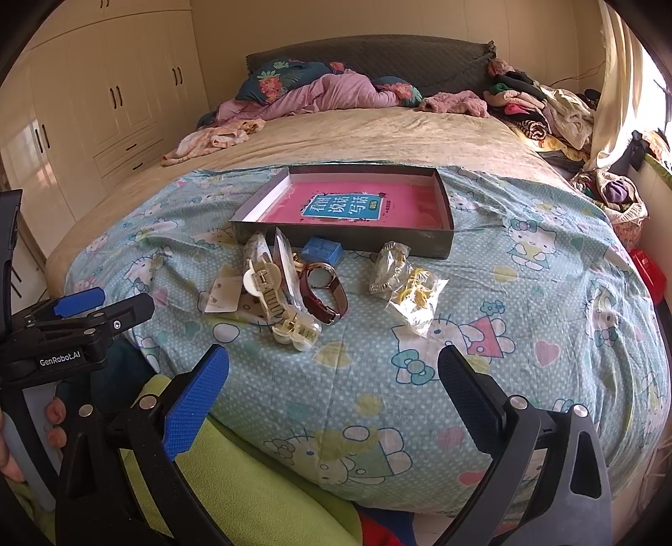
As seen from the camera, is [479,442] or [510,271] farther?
[510,271]

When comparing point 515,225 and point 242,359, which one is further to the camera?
point 515,225

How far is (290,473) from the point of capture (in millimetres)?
209

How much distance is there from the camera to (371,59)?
1.474 m

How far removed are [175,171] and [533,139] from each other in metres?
1.897

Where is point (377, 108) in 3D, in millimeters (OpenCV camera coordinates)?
(262, -1005, 1303)

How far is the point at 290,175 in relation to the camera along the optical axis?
1.664ft

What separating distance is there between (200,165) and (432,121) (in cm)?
100.2

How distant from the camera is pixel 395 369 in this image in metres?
0.213

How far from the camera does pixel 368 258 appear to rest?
0.315 meters

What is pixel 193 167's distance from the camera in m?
0.791

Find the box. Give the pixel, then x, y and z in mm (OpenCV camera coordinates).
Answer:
(445, 235), at (130, -47, 278)

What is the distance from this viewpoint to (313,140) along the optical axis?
0.794 metres

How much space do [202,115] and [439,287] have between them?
316.2 cm

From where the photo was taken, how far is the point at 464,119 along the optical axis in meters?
1.023

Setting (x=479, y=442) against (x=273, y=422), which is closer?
(x=479, y=442)

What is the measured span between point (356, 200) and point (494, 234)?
225 mm

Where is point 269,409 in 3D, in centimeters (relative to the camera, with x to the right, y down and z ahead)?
(-5.9, 12.4, 21.1)
